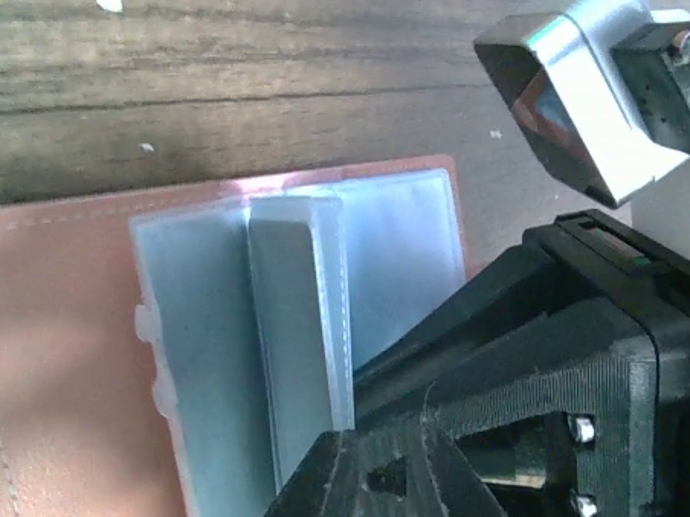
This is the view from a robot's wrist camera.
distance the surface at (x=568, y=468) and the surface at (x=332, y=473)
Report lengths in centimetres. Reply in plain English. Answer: A straight line from the surface at (x=568, y=468) to the surface at (x=332, y=473) would be 7.1 centimetres long.
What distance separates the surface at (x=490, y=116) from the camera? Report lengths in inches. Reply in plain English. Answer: The surface at (x=490, y=116) is at a depth of 9.3 inches.
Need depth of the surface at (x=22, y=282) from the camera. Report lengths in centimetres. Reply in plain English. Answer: The depth of the surface at (x=22, y=282) is 11.2 centimetres.
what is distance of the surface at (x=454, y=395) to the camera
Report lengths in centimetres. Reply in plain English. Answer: The surface at (x=454, y=395) is at a depth of 12.4 centimetres.
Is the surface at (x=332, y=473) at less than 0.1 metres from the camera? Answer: Yes.
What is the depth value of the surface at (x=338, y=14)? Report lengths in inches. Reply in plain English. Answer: The surface at (x=338, y=14) has a depth from the camera of 6.8 inches.
